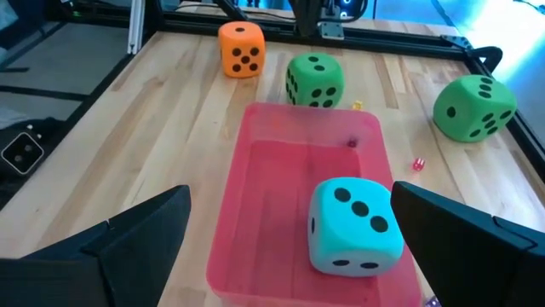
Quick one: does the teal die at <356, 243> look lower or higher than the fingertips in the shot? lower
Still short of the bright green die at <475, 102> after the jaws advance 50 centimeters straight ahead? no
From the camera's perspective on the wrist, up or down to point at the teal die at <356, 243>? down
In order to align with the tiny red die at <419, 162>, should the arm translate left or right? right
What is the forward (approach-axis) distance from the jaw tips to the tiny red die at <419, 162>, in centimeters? 27.8
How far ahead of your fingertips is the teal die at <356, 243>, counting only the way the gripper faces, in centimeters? 10.5
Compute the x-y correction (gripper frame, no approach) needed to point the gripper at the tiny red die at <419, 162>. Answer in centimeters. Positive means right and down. 20.6, 10.0
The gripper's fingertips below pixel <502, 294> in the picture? no
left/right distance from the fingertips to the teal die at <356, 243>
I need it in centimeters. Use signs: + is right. 6.5
